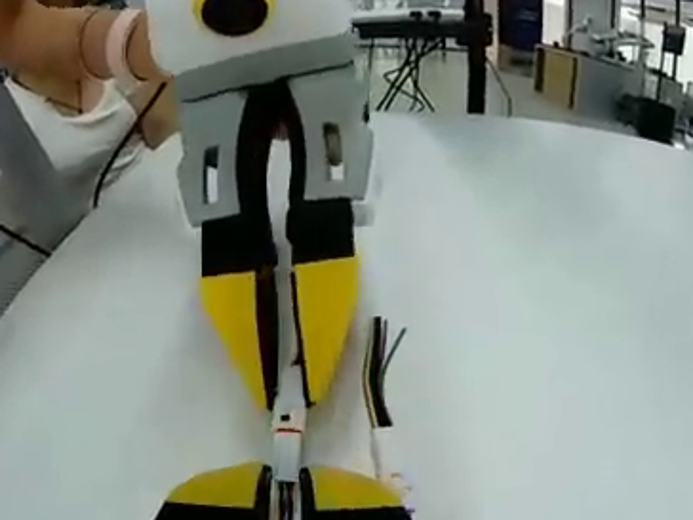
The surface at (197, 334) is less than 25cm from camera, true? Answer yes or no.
yes
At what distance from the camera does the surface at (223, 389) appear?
The depth of the surface at (223, 389) is 16.7cm.
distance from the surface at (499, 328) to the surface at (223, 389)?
The Euclidean distance from the surface at (499, 328) to the surface at (223, 389) measures 14.1cm.
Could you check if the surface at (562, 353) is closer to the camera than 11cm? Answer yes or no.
no
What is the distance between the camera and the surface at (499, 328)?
The surface at (499, 328) is at a depth of 19.9cm.
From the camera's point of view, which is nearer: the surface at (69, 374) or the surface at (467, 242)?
Comparing the surface at (69, 374) and the surface at (467, 242), the smaller distance from the camera belongs to the surface at (69, 374).
